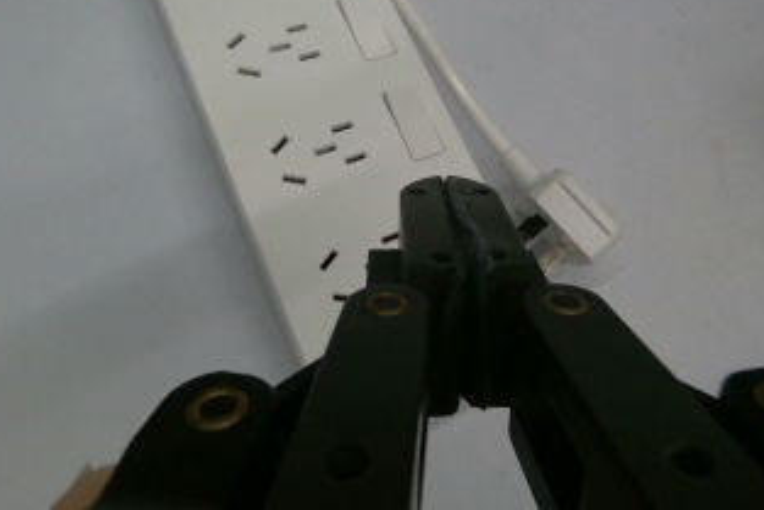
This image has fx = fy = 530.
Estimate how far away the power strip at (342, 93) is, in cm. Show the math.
Real span ≈ 8.3 cm
Edges: (215, 145), (421, 62)
Span in pixels = √((421 − 215)² + (145 − 62)²) = 222 px
Distance = focal length × real span / span in pixels = 530 × 8.3 / 222 = 19.8 cm
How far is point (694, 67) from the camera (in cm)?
27.8
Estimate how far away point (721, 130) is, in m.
0.270
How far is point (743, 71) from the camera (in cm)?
28.7
